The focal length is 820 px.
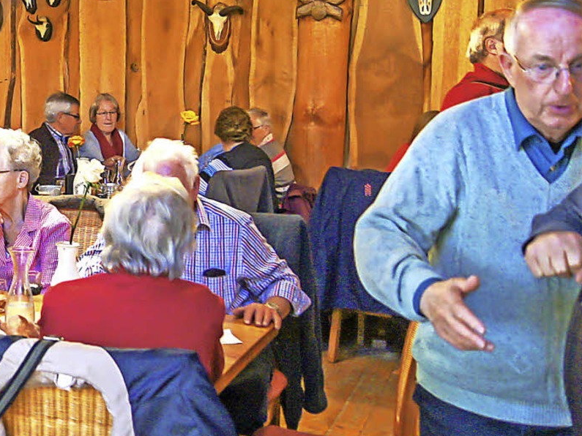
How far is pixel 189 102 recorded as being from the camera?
6.73 meters

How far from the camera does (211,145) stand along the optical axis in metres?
6.75

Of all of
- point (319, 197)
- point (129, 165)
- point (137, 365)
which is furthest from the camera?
point (129, 165)

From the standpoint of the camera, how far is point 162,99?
6787 millimetres

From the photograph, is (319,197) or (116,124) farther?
(116,124)

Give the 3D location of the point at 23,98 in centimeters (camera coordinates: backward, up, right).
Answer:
(-720, 105, -234)

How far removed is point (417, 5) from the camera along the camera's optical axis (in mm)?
5979

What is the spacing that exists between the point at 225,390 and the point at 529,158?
1298 millimetres

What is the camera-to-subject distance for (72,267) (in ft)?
7.87

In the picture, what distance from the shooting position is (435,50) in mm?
5954

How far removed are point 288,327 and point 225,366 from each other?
2.52ft

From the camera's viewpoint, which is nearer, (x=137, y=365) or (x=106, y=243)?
(x=137, y=365)

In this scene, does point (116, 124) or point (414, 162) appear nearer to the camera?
point (414, 162)

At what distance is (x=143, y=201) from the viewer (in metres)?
1.95

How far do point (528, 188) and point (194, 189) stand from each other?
1.59m

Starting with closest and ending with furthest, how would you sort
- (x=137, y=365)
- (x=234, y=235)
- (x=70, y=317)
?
(x=137, y=365) < (x=70, y=317) < (x=234, y=235)

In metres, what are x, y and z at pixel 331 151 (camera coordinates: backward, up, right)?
(-6.24, 0.51, 0.31)

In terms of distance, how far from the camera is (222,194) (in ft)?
12.8

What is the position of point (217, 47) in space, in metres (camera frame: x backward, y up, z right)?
(-6.59, 1.36, -0.59)

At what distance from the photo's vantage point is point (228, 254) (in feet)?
8.82

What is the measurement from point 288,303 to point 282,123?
392cm

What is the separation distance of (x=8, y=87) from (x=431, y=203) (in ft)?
21.4

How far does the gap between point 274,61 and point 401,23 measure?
1.03 m
